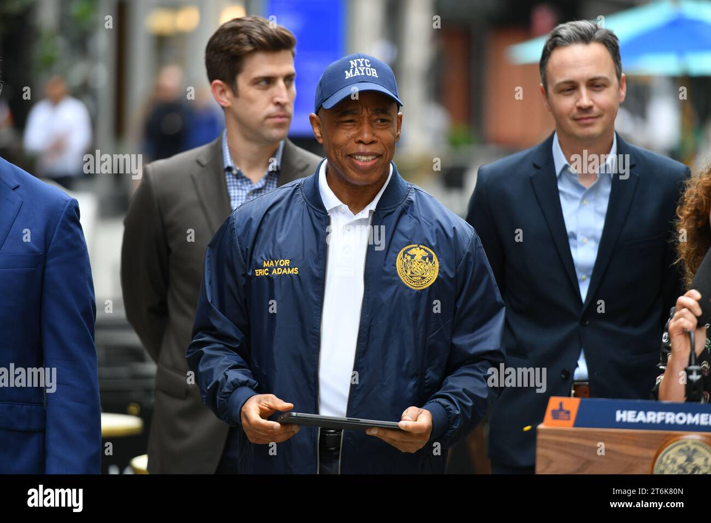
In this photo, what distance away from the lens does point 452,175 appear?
21203mm

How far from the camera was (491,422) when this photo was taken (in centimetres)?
480

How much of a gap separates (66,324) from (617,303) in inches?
88.8

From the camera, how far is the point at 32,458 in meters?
3.33

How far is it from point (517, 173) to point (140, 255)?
5.53ft

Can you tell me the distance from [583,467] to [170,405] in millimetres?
2341

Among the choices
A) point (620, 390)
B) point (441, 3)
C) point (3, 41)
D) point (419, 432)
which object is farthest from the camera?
point (441, 3)

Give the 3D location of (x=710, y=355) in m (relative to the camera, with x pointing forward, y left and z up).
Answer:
(3.41, -1.07, -0.28)

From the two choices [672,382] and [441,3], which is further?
[441,3]

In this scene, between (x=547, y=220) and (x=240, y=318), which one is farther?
(x=547, y=220)

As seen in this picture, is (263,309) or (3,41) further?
(3,41)

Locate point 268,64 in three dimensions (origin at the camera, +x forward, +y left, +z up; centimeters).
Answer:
(506, 39, 88)

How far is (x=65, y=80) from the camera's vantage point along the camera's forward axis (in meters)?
18.5

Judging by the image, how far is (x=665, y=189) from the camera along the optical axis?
15.3 ft

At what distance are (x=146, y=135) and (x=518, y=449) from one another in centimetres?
1208

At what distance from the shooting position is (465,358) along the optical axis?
366 cm

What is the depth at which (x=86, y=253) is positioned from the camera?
3459 mm

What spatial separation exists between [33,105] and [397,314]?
49.9 ft

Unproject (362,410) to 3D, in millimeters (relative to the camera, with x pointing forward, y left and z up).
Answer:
(3594, -23, -472)

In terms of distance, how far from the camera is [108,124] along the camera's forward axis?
2066 cm

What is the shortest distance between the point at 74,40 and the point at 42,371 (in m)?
17.5

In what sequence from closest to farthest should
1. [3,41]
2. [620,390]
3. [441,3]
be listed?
[620,390], [3,41], [441,3]

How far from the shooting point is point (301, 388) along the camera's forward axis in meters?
3.64
